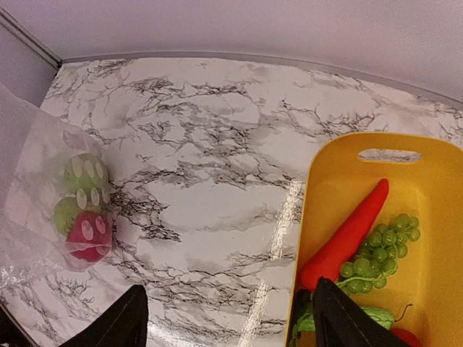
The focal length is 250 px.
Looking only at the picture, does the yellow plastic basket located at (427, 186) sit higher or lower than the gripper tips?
In the picture, the yellow plastic basket located at (427, 186) appears higher than the gripper tips.
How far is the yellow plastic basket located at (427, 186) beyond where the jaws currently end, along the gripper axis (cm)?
Roughly 16.1 cm ahead of the tips.
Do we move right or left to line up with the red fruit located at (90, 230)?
The answer is left.
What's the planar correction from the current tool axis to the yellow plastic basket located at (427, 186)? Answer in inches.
Go 10.6 in right and 1.7 in down.
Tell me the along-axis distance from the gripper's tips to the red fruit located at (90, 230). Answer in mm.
179 mm from the fingertips.
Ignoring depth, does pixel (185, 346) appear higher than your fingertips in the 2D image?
No.
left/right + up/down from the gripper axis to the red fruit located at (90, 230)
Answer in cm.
It's 18.7 cm left and 12.0 cm down.
